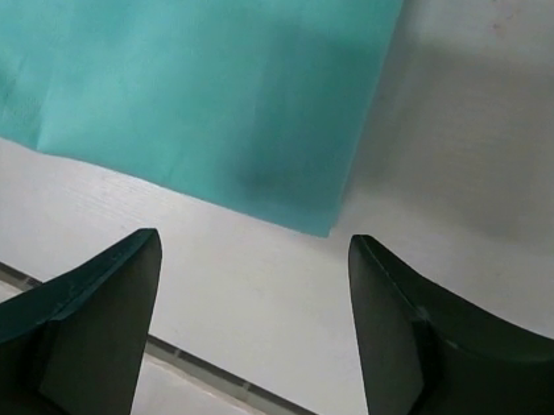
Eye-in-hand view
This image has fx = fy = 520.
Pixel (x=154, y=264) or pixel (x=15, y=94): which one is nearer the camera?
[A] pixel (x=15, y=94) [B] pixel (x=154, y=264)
B

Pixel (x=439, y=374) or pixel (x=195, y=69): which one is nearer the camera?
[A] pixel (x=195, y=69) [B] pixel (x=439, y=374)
B

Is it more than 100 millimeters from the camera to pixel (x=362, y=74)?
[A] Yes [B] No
A

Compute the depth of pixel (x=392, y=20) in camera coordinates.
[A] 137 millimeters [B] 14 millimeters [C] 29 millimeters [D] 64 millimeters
A

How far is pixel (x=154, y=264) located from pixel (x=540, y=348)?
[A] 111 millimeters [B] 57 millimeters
A

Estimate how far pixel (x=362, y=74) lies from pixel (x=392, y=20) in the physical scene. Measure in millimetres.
19 millimeters.

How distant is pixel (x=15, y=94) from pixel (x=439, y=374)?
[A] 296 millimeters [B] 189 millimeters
B

